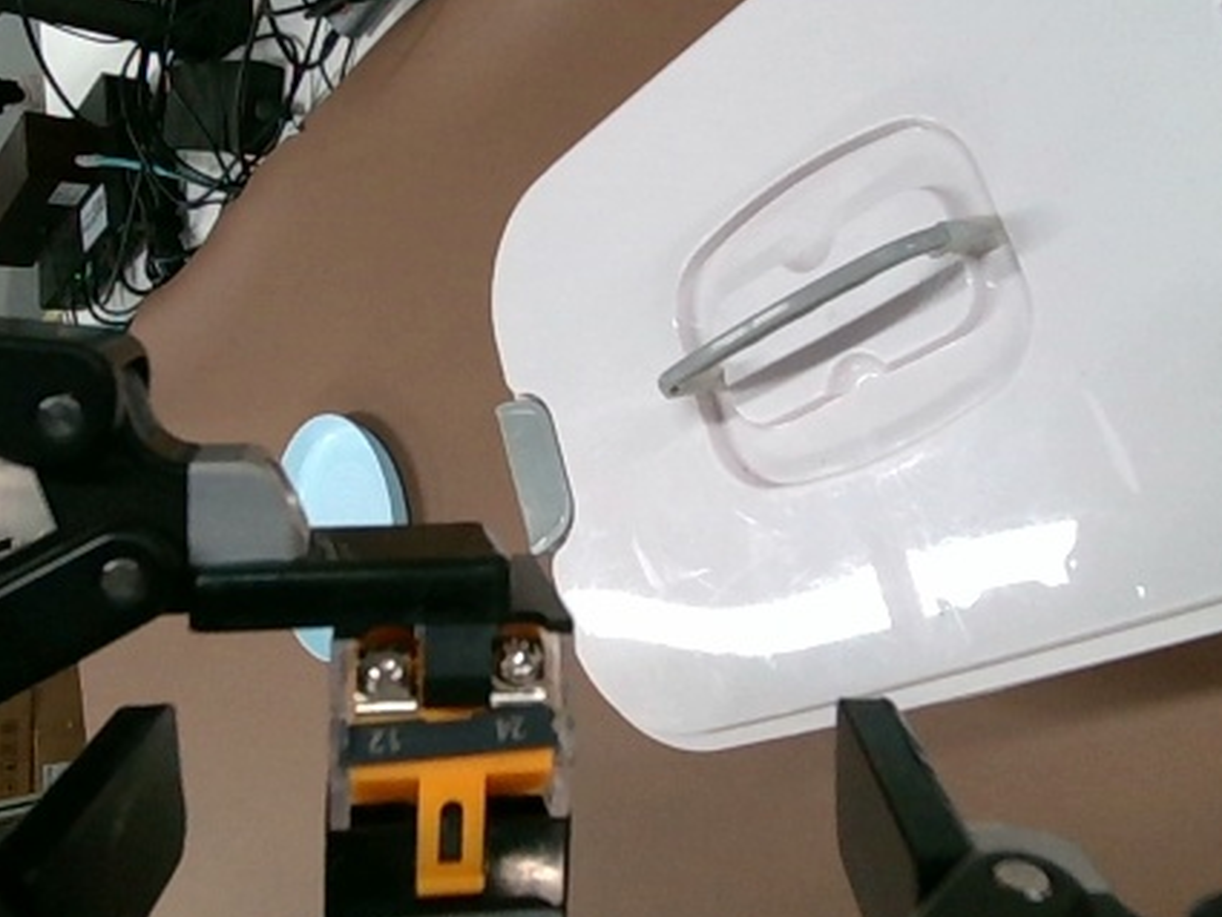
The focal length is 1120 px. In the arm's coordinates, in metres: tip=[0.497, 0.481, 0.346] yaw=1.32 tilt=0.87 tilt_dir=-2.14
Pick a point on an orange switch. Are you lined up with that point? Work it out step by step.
Orange switch: pixel (447, 771)
Spot straight below the gripper: (508, 722)
Error right in the picture ≈ 0.014 m (as if seen from straight overhead; perspective puts the point's pixel left of the landing spot)
Error up in the picture ≈ -0.001 m
Picture right, in the arm's axes = (cos(yaw), sin(yaw)) = (cos(1.32), sin(1.32)) = (0.248, 0.969)
Picture up, in the arm's axes = (-sin(yaw), cos(yaw)) = (-0.969, 0.248)
Move = error right · picture right + error up · picture up = 0.014 · (0.248, 0.969) + (-0.001) · (-0.969, 0.248) = (0.004, 0.013) m
Target = tip + move = (0.497, 0.481) + (0.004, 0.013) = (0.501, 0.494) m
Length of the move = √(0.004² + 0.013²) = 0.014 m
Lined up (within 0.02 m)? 0.014 < 0.02, so yes
